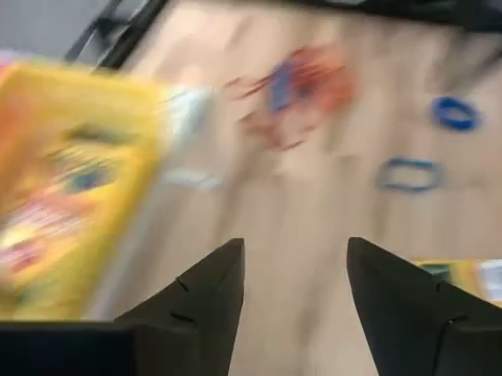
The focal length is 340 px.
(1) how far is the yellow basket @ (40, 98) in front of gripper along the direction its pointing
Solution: 144 mm from the fingertips.
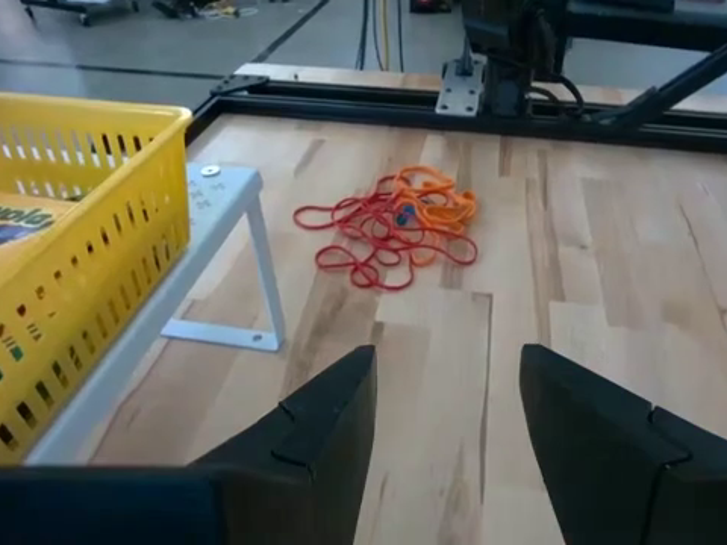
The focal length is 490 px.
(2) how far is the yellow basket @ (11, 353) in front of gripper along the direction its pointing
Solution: 16 mm from the fingertips.
